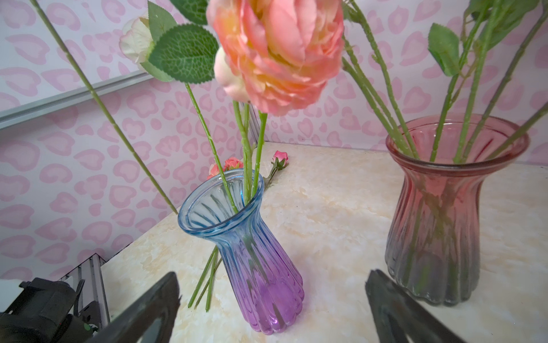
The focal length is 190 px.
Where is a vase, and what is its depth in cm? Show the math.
Location: (265, 279)
Edge pixels: (206, 181), (298, 313)
Apparent span = sqrt((298 - 206)^2 + (313 - 181)^2) = 161 px
Physical span ≈ 22.5 cm
Distance from the camera = focal length * physical span / apparent span = 190 * 22.5 / 161 = 26.6 cm
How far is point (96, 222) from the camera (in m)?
0.596
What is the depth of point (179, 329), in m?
0.338
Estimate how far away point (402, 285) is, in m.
0.271
